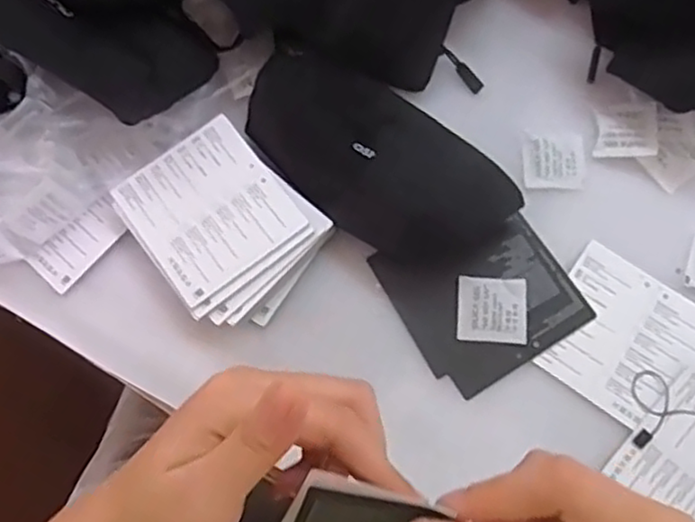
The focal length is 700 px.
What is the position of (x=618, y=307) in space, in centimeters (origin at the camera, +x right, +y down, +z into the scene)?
(16.9, 2.9, 43.6)

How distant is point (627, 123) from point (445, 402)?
0.719 feet

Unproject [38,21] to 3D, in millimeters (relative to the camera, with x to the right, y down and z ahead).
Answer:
(-193, -150, 437)

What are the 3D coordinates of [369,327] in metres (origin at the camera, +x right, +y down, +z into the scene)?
(0.014, 0.042, 0.439)

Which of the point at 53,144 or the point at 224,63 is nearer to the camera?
the point at 53,144

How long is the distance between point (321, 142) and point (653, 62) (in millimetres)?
214

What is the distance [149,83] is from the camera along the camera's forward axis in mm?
454

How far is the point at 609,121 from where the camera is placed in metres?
0.46

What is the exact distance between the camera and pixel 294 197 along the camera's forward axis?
445 millimetres

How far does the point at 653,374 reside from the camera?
0.42 m

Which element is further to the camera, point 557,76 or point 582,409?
point 557,76

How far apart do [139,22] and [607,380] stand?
1.233 ft

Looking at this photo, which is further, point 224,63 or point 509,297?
point 224,63

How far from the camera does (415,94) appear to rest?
0.47 meters

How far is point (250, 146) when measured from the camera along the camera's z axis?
0.46m

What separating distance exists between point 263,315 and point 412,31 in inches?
8.21

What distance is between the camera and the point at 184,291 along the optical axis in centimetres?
42.7

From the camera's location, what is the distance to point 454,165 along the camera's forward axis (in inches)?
17.73

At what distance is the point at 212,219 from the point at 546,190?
0.717ft

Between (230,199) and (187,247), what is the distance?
1.63 inches

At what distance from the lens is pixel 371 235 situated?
0.45 m
